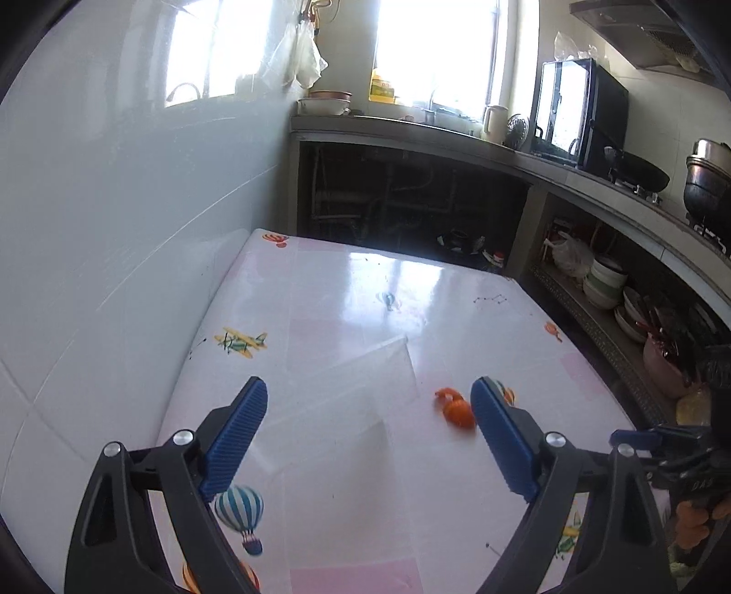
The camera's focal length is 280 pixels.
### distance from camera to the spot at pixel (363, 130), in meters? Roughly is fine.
0.93

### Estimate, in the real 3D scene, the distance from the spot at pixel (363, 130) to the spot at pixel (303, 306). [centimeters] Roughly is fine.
86

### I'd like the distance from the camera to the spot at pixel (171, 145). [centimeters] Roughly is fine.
23

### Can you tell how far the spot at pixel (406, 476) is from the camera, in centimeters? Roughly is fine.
21

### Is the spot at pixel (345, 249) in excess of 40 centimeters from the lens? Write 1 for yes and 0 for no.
1

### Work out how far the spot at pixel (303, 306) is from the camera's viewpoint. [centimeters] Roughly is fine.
40

